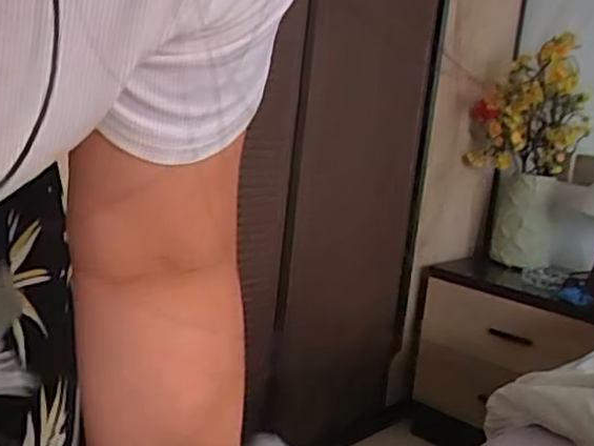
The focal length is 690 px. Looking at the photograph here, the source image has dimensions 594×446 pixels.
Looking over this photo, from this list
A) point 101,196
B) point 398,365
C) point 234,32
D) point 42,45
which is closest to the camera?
point 42,45

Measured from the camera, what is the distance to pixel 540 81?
1685 mm

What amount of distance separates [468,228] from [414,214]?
28.4 cm

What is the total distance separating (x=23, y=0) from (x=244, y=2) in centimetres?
7.8

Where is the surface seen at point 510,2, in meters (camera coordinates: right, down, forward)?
(0.573, -0.592, 1.839)

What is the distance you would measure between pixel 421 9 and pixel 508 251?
68.9cm

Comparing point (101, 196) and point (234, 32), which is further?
point (101, 196)

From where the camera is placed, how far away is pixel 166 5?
24.7cm

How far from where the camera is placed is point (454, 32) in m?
1.884

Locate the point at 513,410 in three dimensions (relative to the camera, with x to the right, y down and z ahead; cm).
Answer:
(29.5, 25.6, 93.5)

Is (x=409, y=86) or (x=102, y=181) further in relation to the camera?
(x=409, y=86)

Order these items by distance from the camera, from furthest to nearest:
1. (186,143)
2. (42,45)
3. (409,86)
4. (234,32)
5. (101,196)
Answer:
(409,86) → (101,196) → (186,143) → (234,32) → (42,45)

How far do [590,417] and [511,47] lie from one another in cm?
124.8

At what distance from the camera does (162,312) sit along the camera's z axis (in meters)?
0.349

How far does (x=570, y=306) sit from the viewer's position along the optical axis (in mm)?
1576

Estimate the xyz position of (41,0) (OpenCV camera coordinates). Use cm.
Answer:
(-8.4, -7.3, 23.3)

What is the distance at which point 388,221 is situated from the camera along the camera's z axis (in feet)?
5.873

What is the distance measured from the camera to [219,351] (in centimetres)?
36.1

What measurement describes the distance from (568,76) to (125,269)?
1550 mm

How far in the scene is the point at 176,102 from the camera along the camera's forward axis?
0.284 meters

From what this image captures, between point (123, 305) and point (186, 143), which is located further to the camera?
point (123, 305)

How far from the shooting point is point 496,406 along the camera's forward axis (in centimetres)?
96.3

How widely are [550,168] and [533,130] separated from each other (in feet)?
0.359
